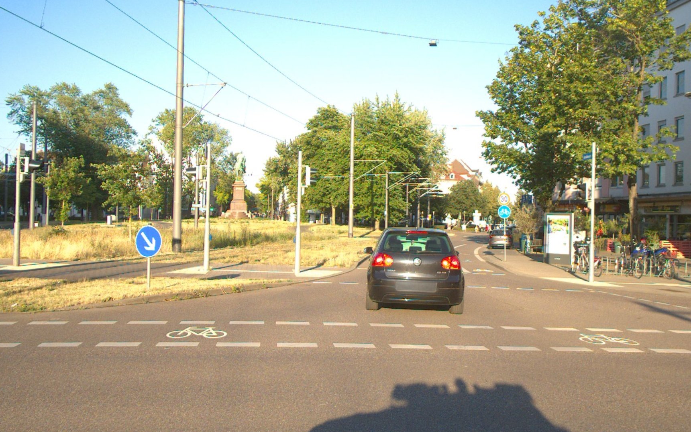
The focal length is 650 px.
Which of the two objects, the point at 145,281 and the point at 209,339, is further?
the point at 145,281

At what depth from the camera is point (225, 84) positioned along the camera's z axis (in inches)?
1100

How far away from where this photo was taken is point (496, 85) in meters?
40.9

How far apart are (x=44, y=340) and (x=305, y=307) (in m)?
4.49

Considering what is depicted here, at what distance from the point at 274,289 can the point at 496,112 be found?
109ft

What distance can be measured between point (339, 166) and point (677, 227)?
42326 mm

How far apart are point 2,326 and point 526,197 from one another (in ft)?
134

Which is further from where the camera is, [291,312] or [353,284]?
[353,284]

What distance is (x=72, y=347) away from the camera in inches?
295

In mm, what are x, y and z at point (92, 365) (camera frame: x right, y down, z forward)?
(-2577, 1446, 6657)

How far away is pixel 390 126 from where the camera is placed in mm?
77365

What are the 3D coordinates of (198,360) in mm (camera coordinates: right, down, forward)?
(-1563, 1466, 6926)

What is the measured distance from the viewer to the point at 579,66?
107 ft

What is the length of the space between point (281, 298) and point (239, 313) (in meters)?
2.34

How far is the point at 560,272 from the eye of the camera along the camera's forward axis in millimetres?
24509

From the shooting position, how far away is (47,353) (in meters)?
7.16

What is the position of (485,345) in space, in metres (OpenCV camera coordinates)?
(1.80, 1.58, 8.31)

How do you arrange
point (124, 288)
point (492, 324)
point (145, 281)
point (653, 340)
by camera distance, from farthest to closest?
point (145, 281), point (124, 288), point (492, 324), point (653, 340)

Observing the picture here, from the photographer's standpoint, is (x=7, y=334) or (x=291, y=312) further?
(x=291, y=312)

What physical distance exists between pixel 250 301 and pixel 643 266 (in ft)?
57.0

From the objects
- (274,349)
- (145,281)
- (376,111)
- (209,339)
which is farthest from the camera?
(376,111)

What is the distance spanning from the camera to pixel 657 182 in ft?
153

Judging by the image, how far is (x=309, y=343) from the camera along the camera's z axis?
7.92 m
